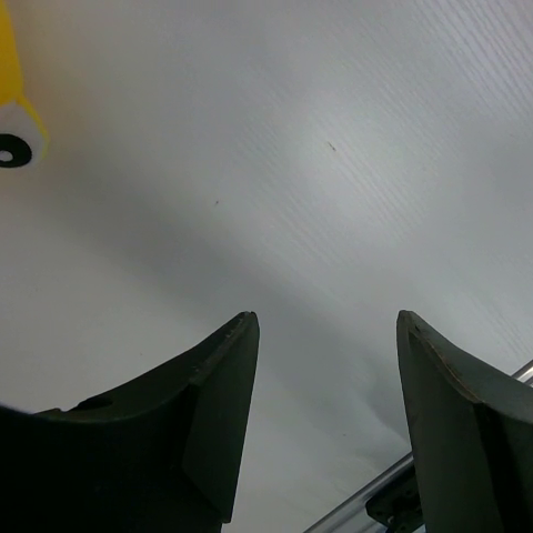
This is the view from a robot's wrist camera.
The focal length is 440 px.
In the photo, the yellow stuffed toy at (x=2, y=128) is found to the left of the gripper.
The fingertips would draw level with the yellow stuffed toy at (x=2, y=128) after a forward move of 10.7 cm.
